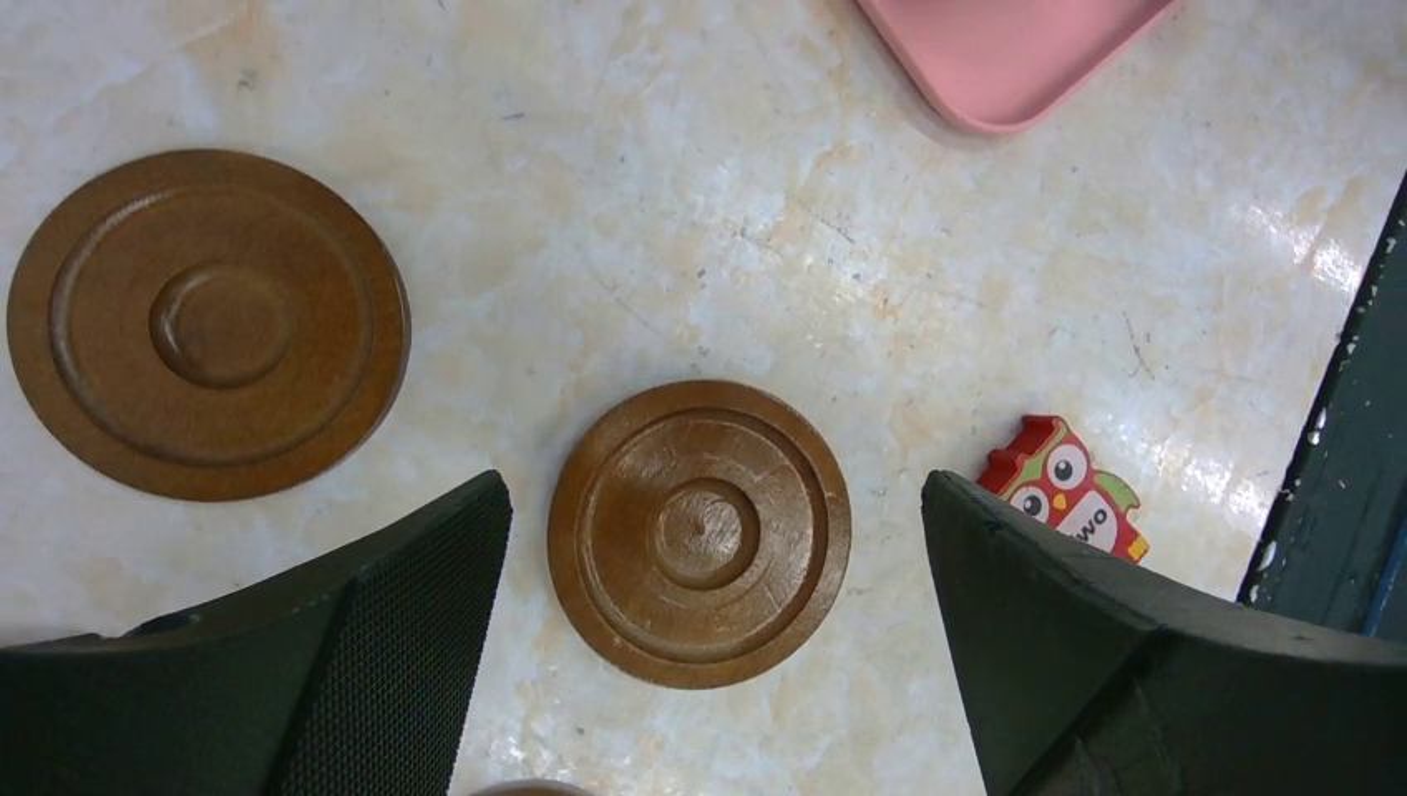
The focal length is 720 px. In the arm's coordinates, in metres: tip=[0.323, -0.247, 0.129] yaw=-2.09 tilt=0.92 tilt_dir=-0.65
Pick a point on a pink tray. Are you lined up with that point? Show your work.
Pink tray: at (999, 57)
Spot straight below the gripper: (664, 465)
Offset right in the image ≈ 0.136 m
Offset up in the image ≈ 0.164 m
Image right, in the arm's axes = (cos(yaw), sin(yaw)) = (cos(-2.09), sin(-2.09)) = (-0.496, -0.868)
Image up, in the arm's axes = (-sin(yaw), cos(yaw)) = (0.868, -0.496)
Move = offset right × image right + offset up × image up = 0.136 × (-0.496, -0.868) + 0.164 × (0.868, -0.496) = (0.075, -0.199) m
Goal = tip + move = (0.323, -0.247) + (0.075, -0.199) = (0.398, -0.446) m
Distance to move = √(0.075² + (-0.199)²) = 0.213 m
Lined up (within 0.02 m)? 0.213 ≥ 0.02, so no
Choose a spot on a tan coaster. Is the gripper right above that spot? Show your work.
Tan coaster: at (208, 324)
Spot straight below the gripper: (664, 465)
Offset right in the image ≈ -0.145 m
Offset up in the image ≈ 0.046 m
Image right, in the arm's axes = (cos(yaw), sin(yaw)) = (cos(-2.09), sin(-2.09)) = (-0.496, -0.868)
Image up, in the arm's axes = (-sin(yaw), cos(yaw)) = (0.868, -0.496)
Move = offset right × image right + offset up × image up = -0.145 × (-0.496, -0.868) + 0.046 × (0.868, -0.496) = (0.112, 0.103) m
Goal = tip + move = (0.323, -0.247) + (0.112, 0.103) = (0.435, -0.144) m
Distance to move = √(0.112² + 0.103²) = 0.152 m
Lined up (within 0.02 m)? 0.152 ≥ 0.02, so no
